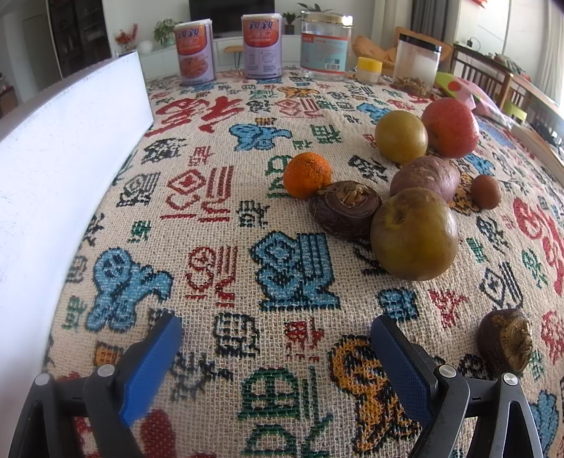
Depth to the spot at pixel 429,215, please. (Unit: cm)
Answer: about 10.2 cm
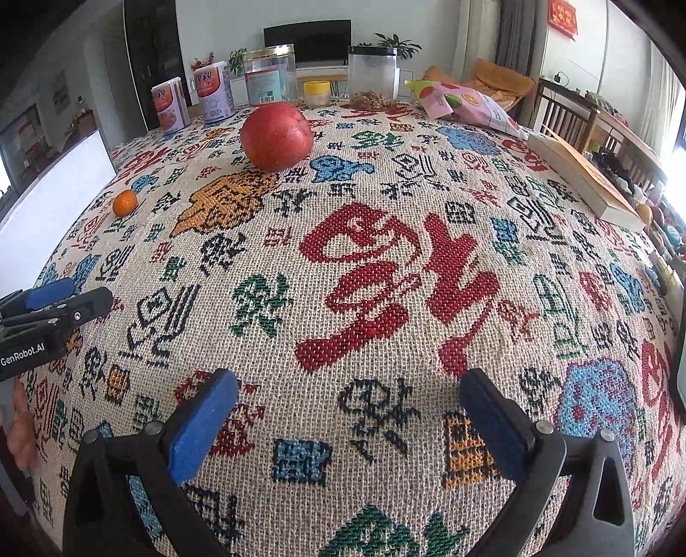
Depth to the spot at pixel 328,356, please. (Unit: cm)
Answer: about 11.9 cm
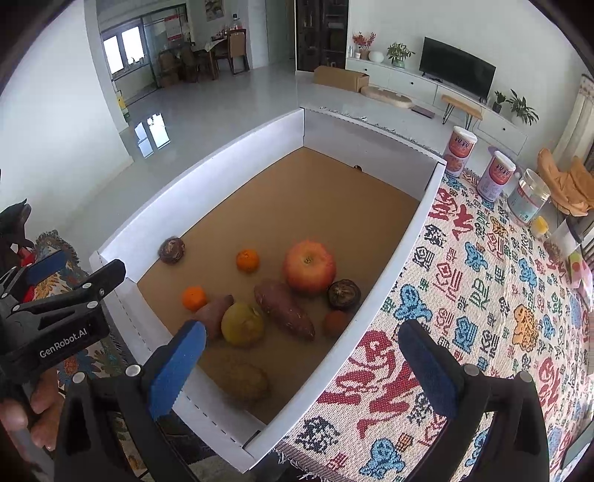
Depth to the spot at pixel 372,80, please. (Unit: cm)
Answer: about 209.2 cm
